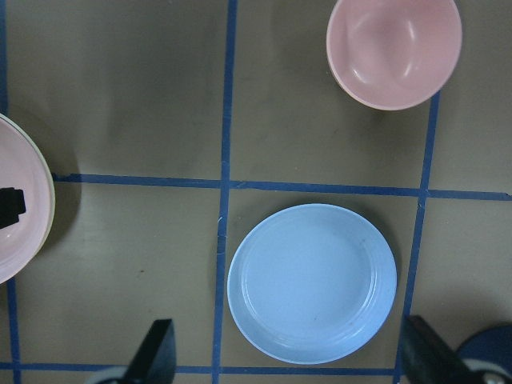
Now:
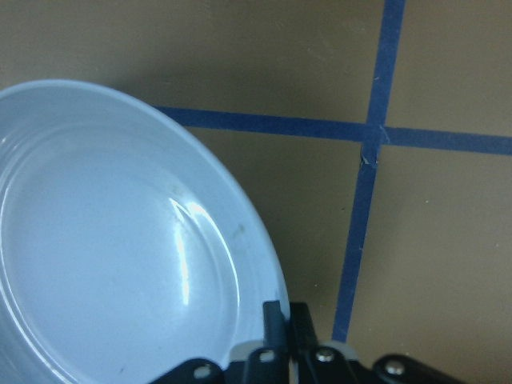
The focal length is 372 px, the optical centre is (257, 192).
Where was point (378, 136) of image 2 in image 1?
[425, 194]
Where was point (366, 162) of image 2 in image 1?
[420, 206]
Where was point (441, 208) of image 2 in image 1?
[453, 225]
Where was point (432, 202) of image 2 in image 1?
[449, 222]
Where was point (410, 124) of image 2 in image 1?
[438, 188]
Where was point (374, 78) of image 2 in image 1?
[422, 169]
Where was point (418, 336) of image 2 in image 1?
[447, 292]
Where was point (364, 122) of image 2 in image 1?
[419, 188]
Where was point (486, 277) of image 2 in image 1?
[476, 257]
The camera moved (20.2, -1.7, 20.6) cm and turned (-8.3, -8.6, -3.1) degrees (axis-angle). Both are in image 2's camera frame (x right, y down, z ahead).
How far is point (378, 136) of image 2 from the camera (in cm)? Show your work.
Match in image 1: (425, 194)
Lens distortion: small
Without the rotation = (425, 194) rotated by (8.3, 8.6, 3.1) degrees = (501, 149)
Disparity in x = 501 - 378 = 123 px
Pixels from centre = 501 - 257 = 244 px
Depth = (focal length * move right - pixels from centre * move ahead) / disparity = (372 * 20.2 - 244 * 20.6) / 123 = (7514.4 - 5026.4) / 123 = 2488 / 123 = 20.2 cm
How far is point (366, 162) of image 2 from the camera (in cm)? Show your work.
Match in image 1: (420, 206)
Lens distortion: small
Without the rotation = (420, 206) rotated by (8.3, 8.6, 3.1) degrees = (493, 162)
Disparity in x = 493 - 366 = 127 px
Pixels from centre = 493 - 257 = 236 px
Depth = (focal length * move right - pixels from centre * move ahead) / disparity = (372 * 20.2 - 236 * 20.6) / 127 = (7514.4 - 4861.6) / 127 = 2652.8 / 127 = 20.9 cm
